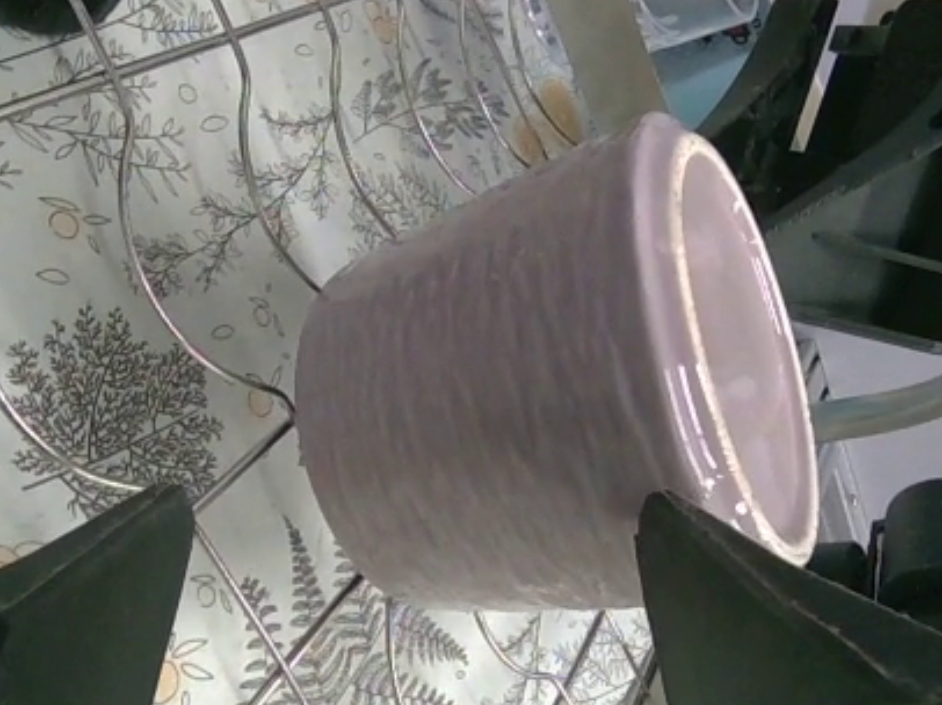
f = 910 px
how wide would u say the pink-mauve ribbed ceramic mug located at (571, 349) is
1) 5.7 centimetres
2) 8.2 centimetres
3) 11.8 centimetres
3
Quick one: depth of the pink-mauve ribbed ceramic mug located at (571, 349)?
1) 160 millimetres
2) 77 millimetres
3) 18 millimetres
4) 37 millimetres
1
